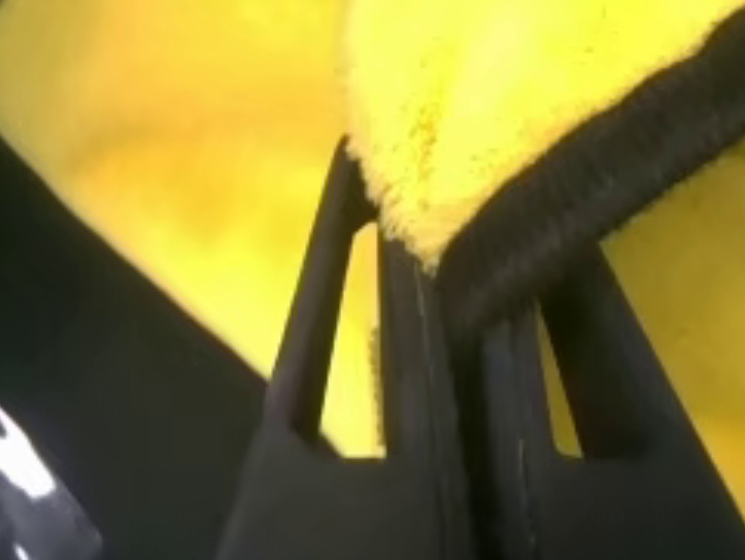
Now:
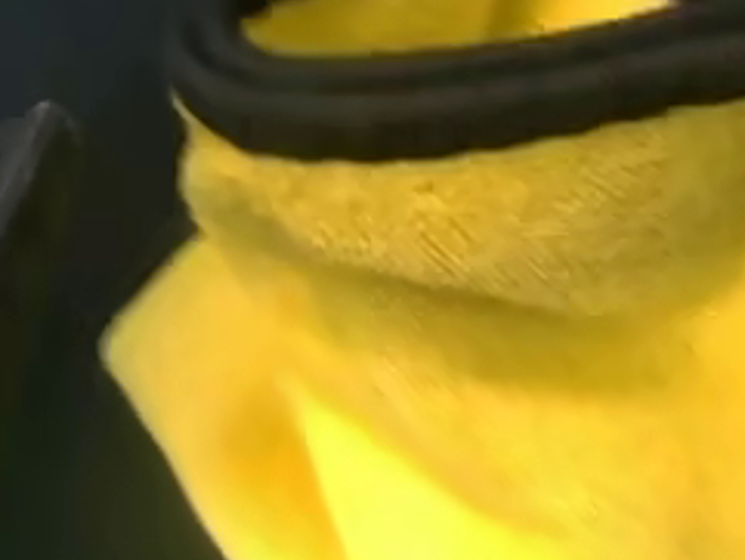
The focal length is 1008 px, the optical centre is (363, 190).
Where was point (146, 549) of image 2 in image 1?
[34, 260]
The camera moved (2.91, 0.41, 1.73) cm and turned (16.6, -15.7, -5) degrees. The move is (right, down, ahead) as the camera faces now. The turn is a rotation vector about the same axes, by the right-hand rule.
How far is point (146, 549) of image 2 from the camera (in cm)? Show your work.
Match in image 1: (34, 260)
Lens distortion: small
Without the rotation = (34, 260) rotated by (-16.6, 15.7, 5) degrees = (294, 540)
Shift in x = 294 - 146 = 148 px
Pixels from centre = 294 - 363 = -69 px
Depth = (focal length × move right - pixels from centre × move ahead) / shift = (1008 × 2.91 - (-69) × 1.73) / 148 = (2933.28 - (-119.37)) / 148 = 3052.65 / 148 = 20.6 cm
